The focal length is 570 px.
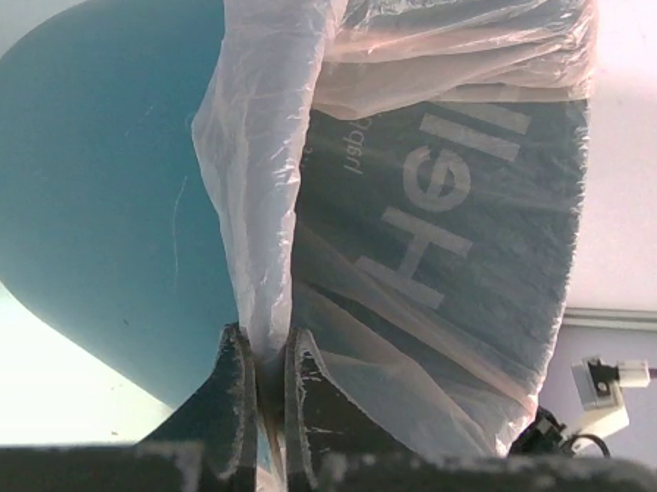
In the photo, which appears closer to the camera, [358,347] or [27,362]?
[358,347]

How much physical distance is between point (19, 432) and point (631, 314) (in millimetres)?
915

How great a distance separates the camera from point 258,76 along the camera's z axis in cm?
13.7

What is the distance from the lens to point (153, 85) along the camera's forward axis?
0.185 metres

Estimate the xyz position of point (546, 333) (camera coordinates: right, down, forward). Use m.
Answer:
(0.104, 0.042, 0.285)

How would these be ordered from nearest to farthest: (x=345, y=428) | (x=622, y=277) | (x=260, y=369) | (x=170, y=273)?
1. (x=345, y=428)
2. (x=260, y=369)
3. (x=170, y=273)
4. (x=622, y=277)

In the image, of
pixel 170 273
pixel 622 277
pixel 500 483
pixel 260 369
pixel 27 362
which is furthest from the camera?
pixel 622 277

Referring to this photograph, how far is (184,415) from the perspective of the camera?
3.57 inches

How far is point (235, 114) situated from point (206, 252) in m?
0.047

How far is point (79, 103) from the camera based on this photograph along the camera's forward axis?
0.204 m

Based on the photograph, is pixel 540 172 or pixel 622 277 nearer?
pixel 540 172

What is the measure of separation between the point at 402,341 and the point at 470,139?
0.114 m

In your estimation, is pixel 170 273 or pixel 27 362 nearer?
pixel 170 273

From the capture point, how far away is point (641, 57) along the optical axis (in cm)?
49.4

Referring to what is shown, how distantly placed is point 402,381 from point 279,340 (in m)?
0.143

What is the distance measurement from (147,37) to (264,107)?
0.084 metres

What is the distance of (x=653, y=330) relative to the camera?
0.936m

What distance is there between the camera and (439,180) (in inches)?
12.42

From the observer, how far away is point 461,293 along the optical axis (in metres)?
0.297

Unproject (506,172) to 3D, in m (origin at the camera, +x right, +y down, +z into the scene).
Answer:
(0.092, -0.038, 0.311)

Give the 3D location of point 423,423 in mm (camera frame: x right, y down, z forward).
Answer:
(40, 76, 246)

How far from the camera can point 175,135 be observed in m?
0.176

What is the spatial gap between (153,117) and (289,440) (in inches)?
5.16
